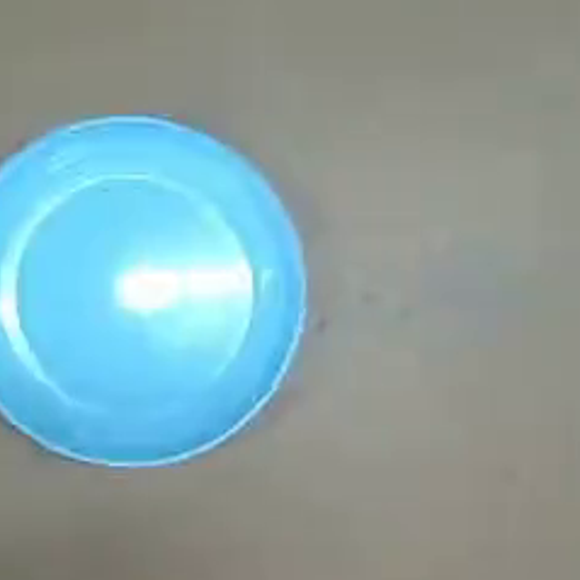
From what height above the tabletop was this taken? It's 559 mm up.
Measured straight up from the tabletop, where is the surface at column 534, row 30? It's 0 mm up.
